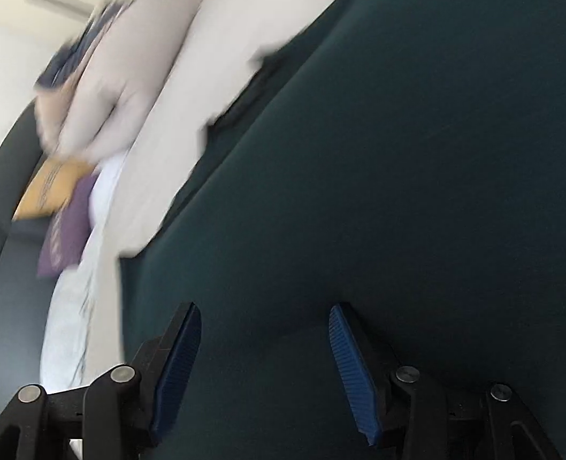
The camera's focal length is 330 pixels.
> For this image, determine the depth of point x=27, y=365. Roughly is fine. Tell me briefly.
From the viewpoint of this photo, point x=27, y=365 is 101cm away.
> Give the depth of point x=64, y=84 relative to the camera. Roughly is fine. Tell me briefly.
The camera's distance to point x=64, y=84 comes out to 87cm.
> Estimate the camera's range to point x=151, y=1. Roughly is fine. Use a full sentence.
Seen from the camera, point x=151, y=1 lies at a depth of 105cm.
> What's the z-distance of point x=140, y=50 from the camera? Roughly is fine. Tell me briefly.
The z-distance from the camera to point x=140, y=50 is 94cm.
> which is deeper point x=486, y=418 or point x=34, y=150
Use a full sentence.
Between point x=486, y=418 and point x=34, y=150, the one lying at greater depth is point x=34, y=150.
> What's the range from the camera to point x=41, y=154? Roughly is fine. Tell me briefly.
Looking through the camera, point x=41, y=154 is about 146cm away.
